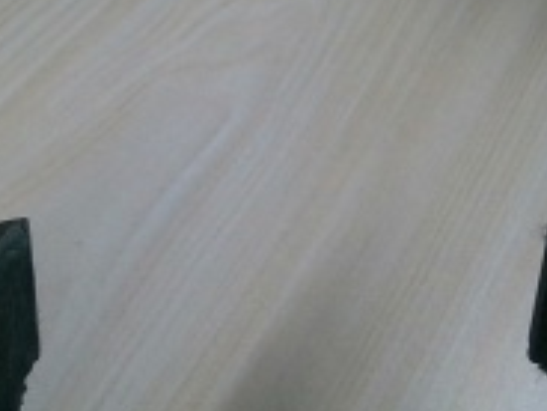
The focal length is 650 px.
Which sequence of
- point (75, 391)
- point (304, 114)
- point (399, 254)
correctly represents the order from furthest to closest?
point (304, 114)
point (399, 254)
point (75, 391)

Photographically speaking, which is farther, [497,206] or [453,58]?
[453,58]

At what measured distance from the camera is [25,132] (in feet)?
0.63

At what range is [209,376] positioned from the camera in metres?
0.16

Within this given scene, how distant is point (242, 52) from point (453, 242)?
0.298 ft

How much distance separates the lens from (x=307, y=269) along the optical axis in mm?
178

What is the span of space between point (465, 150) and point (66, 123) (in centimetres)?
12.3

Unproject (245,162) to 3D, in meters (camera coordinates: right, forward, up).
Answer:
(-0.009, 0.193, 0.013)

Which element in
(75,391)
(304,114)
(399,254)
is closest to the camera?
(75,391)

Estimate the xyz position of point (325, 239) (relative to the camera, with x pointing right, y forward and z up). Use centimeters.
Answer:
(1.4, 18.4, -1.0)

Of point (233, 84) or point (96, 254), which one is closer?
point (96, 254)

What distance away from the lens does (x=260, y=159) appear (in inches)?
7.65

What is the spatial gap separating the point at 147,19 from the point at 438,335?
0.452ft

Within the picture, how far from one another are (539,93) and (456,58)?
29 mm

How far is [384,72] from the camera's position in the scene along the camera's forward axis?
216mm

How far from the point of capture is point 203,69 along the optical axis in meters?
0.21

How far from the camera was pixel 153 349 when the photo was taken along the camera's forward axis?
6.42 inches

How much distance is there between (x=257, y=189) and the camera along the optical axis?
189mm

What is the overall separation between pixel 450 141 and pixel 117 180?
0.10 meters

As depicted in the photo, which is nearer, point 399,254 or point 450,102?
point 399,254

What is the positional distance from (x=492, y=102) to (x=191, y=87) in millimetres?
97

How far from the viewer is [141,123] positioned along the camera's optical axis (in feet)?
0.65

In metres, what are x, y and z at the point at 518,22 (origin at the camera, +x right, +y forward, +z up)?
(0.086, 0.234, 0.064)
